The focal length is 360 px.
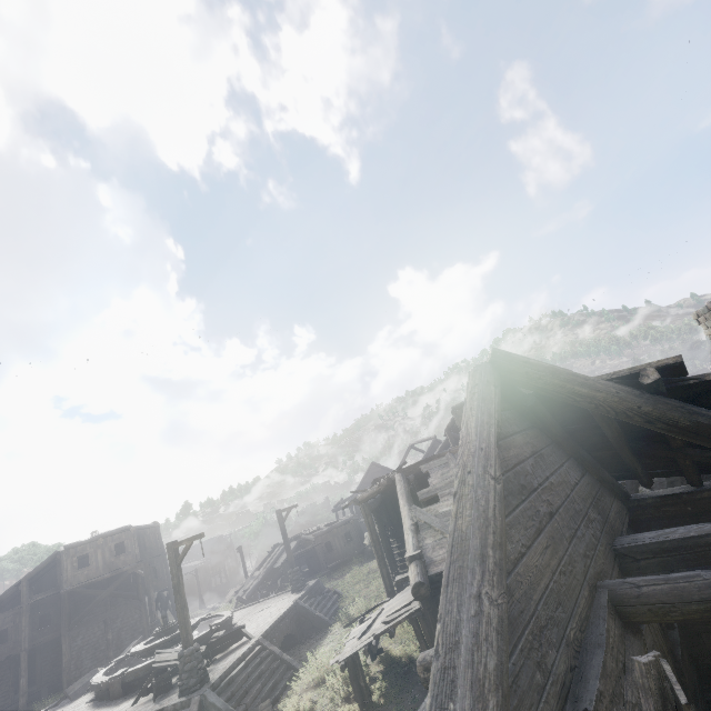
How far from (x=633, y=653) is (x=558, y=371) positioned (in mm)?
3166

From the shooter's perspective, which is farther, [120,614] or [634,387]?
[120,614]

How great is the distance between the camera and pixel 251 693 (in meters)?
12.2

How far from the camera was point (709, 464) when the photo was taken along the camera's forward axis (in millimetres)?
6379

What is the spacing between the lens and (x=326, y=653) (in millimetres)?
13633

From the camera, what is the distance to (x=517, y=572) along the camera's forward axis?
3277mm

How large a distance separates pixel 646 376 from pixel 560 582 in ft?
9.15

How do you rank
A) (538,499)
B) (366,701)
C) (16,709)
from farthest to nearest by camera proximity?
1. (16,709)
2. (366,701)
3. (538,499)

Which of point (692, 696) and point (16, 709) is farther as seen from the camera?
point (16, 709)

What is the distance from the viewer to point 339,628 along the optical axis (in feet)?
57.2

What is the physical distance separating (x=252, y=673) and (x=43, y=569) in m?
27.5

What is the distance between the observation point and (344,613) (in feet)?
57.2

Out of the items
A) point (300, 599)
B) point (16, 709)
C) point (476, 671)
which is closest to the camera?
point (476, 671)

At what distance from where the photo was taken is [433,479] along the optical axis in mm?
14953

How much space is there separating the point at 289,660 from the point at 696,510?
15.2 meters

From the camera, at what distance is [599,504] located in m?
6.03

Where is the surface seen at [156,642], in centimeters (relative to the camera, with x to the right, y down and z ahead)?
(-923, 1329, 1645)

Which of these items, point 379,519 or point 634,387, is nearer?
point 634,387

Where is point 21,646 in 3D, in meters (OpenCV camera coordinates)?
(-23.37, 20.34, 24.89)

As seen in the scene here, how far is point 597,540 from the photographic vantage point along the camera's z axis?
511cm

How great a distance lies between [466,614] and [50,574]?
45032 mm

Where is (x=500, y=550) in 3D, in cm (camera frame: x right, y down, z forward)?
(113, 152, 277)

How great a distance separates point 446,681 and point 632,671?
2.98 meters
